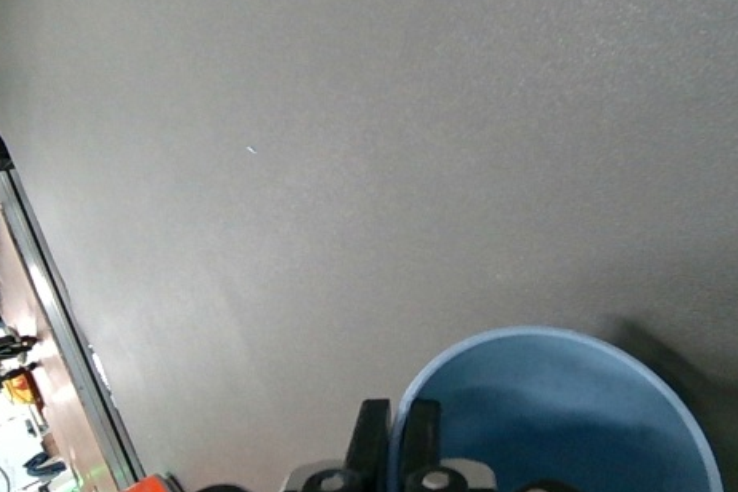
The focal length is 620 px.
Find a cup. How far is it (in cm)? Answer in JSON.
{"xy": [579, 432], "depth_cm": 17.1}
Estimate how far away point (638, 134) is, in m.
0.16
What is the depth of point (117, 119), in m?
0.50
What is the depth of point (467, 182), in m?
0.21
